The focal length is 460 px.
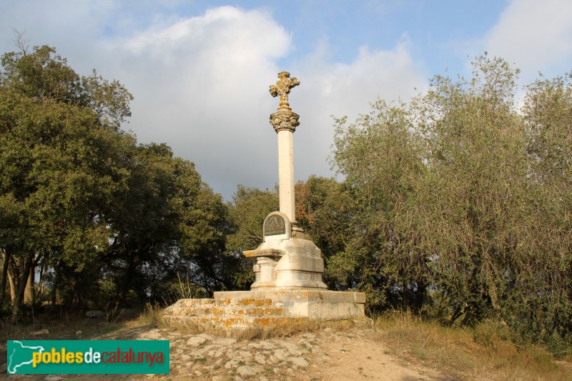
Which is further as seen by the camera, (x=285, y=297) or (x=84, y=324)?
(x=84, y=324)

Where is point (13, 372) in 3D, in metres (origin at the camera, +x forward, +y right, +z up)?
(6.98, -4.13, -2.77)

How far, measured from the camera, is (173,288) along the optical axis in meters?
22.4

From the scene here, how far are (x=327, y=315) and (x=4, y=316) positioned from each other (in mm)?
12813

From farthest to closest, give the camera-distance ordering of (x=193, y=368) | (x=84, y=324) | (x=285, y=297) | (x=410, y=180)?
(x=84, y=324), (x=410, y=180), (x=285, y=297), (x=193, y=368)

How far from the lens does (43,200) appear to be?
44.3ft

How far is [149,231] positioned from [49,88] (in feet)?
22.8

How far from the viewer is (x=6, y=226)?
43.5 feet

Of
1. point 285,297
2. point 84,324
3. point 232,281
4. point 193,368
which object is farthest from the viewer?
point 232,281

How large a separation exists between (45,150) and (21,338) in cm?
559

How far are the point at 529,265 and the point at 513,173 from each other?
2126mm

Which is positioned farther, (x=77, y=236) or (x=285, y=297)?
(x=77, y=236)

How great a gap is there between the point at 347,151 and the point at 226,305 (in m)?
6.88

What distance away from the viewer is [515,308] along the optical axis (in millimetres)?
10656

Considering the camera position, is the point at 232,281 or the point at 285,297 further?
the point at 232,281

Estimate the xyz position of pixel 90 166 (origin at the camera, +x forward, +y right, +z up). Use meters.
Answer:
(15.00, -6.39, 0.77)

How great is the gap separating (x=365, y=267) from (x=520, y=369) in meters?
6.94

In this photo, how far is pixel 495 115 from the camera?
12.4 m

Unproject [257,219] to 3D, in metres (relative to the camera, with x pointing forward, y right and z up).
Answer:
(20.20, -1.24, -1.26)

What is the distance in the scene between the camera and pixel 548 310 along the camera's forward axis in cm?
1039

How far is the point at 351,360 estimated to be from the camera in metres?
7.56

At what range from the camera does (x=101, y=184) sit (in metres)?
14.8

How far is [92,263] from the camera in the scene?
16078 millimetres
